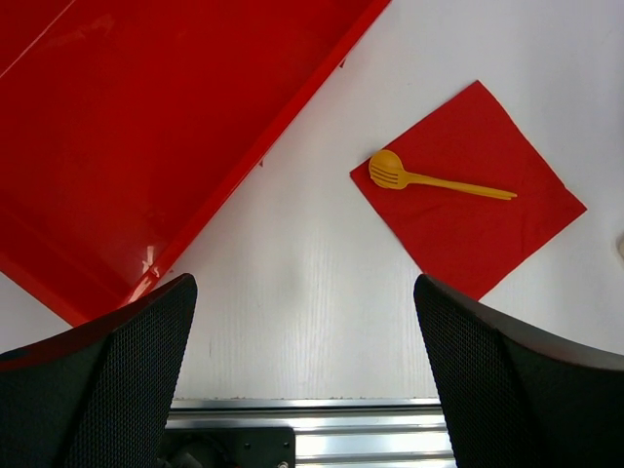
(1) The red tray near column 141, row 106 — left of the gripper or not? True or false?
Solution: true
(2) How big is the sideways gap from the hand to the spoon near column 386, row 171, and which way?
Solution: Approximately 8.6 cm right.
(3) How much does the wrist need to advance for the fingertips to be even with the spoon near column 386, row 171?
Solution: Approximately 24.2 cm.
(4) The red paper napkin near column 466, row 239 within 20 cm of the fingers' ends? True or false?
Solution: false
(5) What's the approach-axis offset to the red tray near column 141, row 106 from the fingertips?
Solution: Estimated 28.5 cm.
